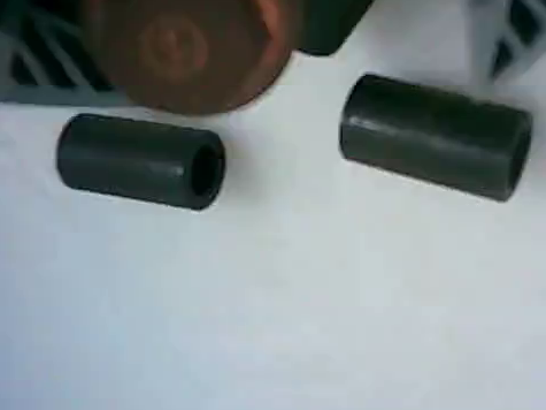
Q: How much larger is the depth of the surface at (441, 235) than that of the surface at (16, 409) in meters?
A: 0.046
Q: Estimate depth: the surface at (328, 260). (in meters)
A: 0.229
Q: Find the depth of the surface at (459, 384). (in meters)
A: 0.228
Q: Check: the surface at (409, 288) nearer than 0.1 m to camera? Return a boolean.
A: False
Q: Tell me the distance from the camera to the surface at (247, 172). (in meters)
A: 0.224
Q: Is the surface at (452, 310) out past 0.5 m from the camera? Return a boolean.
A: False
Q: Compute the norm of the vector from the surface at (441, 235) to the surface at (328, 260). (in meters)
A: 0.049
